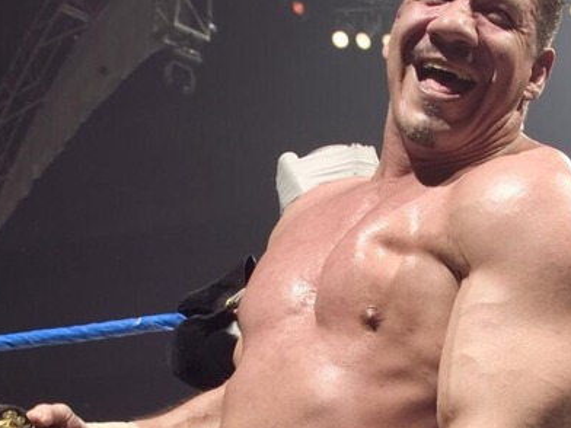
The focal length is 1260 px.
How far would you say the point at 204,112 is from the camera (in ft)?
22.4

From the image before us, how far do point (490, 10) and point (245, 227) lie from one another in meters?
5.37

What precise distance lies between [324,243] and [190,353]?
334mm

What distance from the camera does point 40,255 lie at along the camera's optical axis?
721 centimetres

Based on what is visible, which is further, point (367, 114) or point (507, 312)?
point (367, 114)

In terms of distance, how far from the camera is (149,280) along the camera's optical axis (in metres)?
7.01

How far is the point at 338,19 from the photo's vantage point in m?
5.87

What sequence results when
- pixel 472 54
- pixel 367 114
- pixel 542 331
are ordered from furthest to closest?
pixel 367 114, pixel 472 54, pixel 542 331

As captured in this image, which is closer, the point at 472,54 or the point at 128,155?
the point at 472,54

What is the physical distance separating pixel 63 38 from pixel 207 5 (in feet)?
2.78

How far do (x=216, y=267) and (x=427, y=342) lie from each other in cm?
557

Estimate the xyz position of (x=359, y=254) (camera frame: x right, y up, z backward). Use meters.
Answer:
(0.08, -0.04, -1.30)

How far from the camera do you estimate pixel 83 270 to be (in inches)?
283

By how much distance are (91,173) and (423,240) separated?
6001 mm

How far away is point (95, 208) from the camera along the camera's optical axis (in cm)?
714

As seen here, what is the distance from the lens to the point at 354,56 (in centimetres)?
639

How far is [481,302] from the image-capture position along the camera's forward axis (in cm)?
117

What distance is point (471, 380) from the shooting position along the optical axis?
1.13m

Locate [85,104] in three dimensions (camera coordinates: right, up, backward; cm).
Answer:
(-110, 60, -696)

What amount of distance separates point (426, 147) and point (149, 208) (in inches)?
226

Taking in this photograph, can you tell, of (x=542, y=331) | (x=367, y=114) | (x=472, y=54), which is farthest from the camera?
(x=367, y=114)

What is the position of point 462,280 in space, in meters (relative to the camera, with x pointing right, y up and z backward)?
(0.18, -0.07, -1.24)

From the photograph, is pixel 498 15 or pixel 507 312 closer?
pixel 507 312
